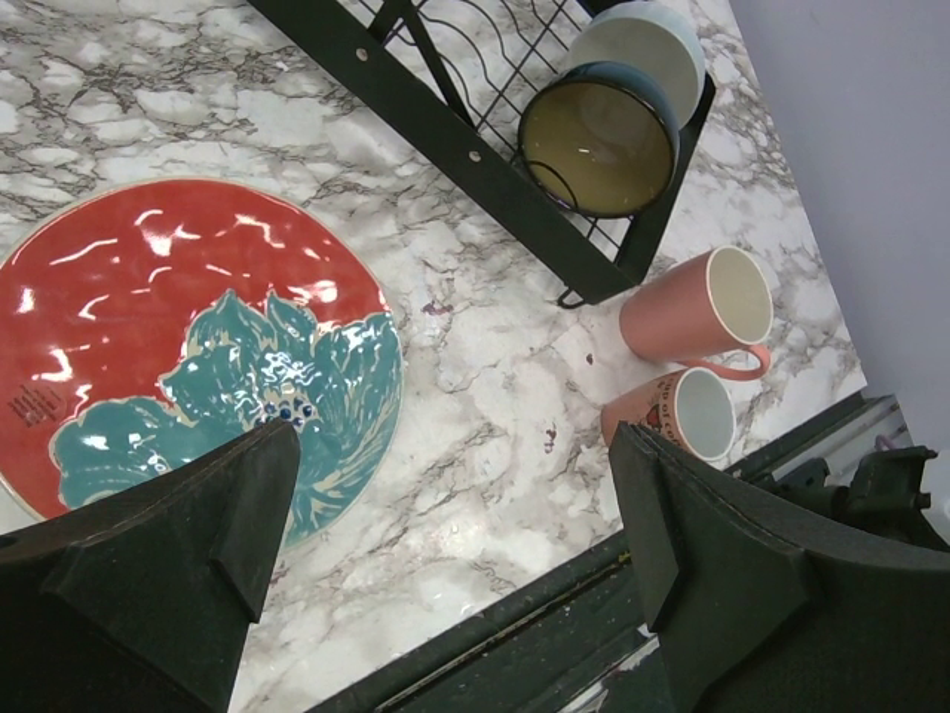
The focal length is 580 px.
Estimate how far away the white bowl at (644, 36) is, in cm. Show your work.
Actual size ≈ 10.1 cm
Edges: (591, 24), (703, 83)
Size in the image = √((703 − 591)² + (83 − 24)²) = 127 px
Distance = focal length × actual size / size in the image = 580 × 10.1 / 127 = 46.1 cm
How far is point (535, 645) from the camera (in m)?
0.41
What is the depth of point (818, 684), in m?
0.06
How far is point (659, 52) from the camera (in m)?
0.46
